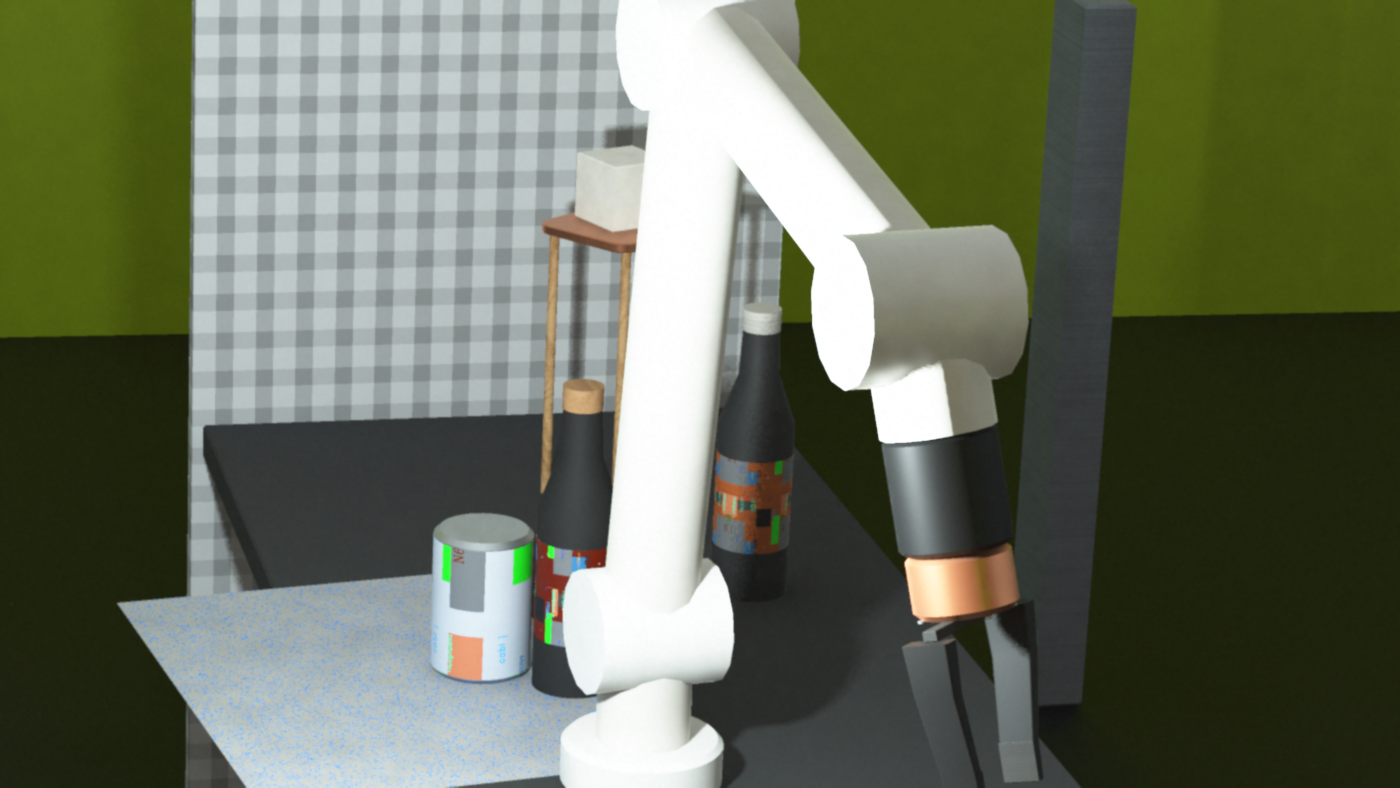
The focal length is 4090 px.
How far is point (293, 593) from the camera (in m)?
3.166
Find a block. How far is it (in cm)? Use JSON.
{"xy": [610, 187], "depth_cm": 331.7}
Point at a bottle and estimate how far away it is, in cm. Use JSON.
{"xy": [754, 467], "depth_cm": 316.1}
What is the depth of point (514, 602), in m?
2.991
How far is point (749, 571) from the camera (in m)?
3.187
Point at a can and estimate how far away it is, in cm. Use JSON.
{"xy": [481, 598], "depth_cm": 297.9}
